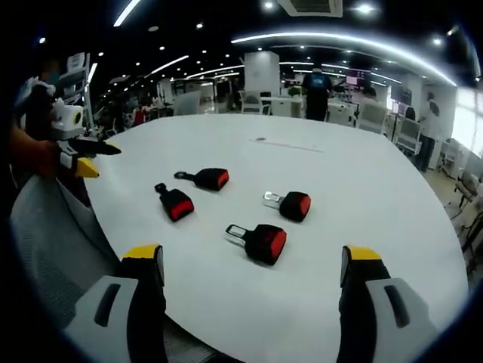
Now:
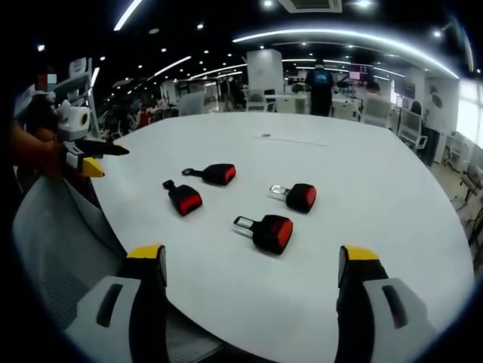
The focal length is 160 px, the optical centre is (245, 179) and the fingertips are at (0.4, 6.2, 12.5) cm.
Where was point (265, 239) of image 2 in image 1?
[258, 249]
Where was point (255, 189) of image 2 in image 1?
[248, 196]
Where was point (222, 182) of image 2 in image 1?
[214, 188]
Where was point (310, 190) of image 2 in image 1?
[304, 199]
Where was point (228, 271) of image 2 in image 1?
[220, 280]
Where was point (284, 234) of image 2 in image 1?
[277, 245]
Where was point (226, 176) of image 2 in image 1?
[218, 181]
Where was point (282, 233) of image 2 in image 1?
[275, 243]
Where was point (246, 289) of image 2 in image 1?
[238, 299]
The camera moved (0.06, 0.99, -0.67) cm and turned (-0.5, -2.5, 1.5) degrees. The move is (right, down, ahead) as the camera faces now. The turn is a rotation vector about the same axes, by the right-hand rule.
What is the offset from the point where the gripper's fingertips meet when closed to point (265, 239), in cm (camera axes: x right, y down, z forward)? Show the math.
Same point in image 1: (258, 249)
Lens distortion: small
Without the rotation = (258, 249) rotated by (0.5, 2.5, -1.5) degrees = (267, 247)
Shift in y = 247 − 239 = 8 px, too small to triangulate
Depth ≈ 20.4 cm
Right of the camera ≈ 2.7 cm
Down from the camera ≈ 8.0 cm
Offset = (right, down, depth) − fingertips = (2.7, 8.0, 20.4) − (0.4, 6.2, 12.5) = (2.3, 1.8, 7.9) cm
Between the fingers? no
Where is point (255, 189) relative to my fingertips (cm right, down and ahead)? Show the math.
Same point in image 1: (248, 196)
Lens distortion: small
Without the rotation = (248, 196) rotated by (0.5, 2.5, -1.5) degrees = (255, 194)
Shift in y = 194 − 189 = 5 px, too small to triangulate
Depth ≈ 34.4 cm
Right of the camera = (x − centre x) × depth / focal length = (255 − 245) × 34.4 / 160 = 2.1 cm
Down from the camera = (y − centre y) × depth / focal length = (189 − 179) × 34.4 / 160 = 2.1 cm
Offset = (right, down, depth) − fingertips = (2.1, 2.1, 34.4) − (0.4, 6.2, 12.5) = (1.7, -4.1, 21.9) cm
Between the fingers? no
